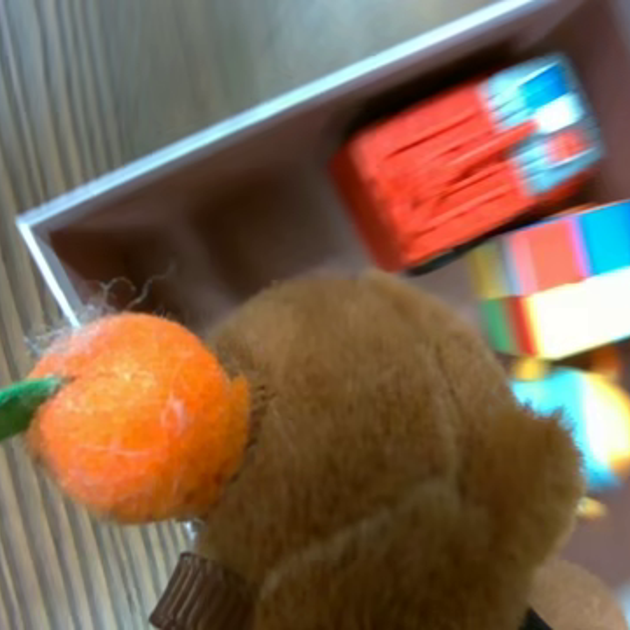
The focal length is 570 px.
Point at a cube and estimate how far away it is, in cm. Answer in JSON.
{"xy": [564, 273], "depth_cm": 20.8}
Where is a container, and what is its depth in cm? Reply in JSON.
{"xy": [219, 217], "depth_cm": 23.4}
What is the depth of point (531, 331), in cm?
20.7
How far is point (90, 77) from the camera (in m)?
0.223
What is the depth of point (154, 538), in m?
0.239
